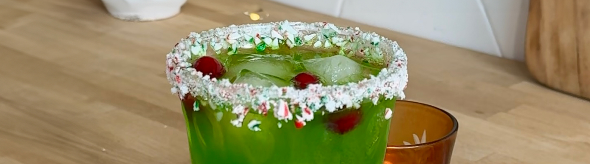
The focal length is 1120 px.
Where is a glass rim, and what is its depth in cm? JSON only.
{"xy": [288, 95], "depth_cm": 39.2}
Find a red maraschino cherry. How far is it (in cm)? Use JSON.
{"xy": [344, 121], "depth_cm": 41.1}
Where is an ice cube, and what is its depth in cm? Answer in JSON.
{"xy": [261, 65], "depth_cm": 43.6}
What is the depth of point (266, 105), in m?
0.395
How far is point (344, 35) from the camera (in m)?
0.454
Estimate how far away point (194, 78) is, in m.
0.406
